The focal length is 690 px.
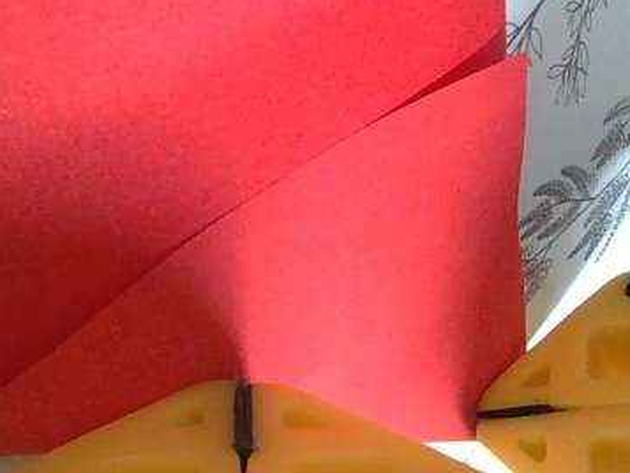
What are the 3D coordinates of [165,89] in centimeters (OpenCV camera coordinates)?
(-1.6, -1.6, 7.2)

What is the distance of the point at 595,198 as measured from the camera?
156 millimetres

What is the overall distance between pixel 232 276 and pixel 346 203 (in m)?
0.021

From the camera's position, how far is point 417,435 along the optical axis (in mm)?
130

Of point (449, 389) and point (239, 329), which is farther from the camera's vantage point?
point (449, 389)

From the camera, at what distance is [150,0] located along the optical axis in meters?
0.067

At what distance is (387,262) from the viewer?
0.359 feet

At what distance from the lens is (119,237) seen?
0.074 metres

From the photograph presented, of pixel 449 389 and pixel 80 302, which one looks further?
pixel 449 389

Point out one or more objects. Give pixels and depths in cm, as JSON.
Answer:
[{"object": "red sheet", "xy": [99, 41], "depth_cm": 6.5}]

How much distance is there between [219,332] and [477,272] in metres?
0.056

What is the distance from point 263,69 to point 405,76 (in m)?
0.026

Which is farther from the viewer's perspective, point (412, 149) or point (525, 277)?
point (525, 277)

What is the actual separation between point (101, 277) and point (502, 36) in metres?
0.075

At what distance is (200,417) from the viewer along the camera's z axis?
8.2cm

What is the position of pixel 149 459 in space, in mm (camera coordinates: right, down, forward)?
(-17, 23, 72)

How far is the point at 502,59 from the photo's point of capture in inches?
4.49

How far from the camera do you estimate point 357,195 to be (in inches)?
3.92
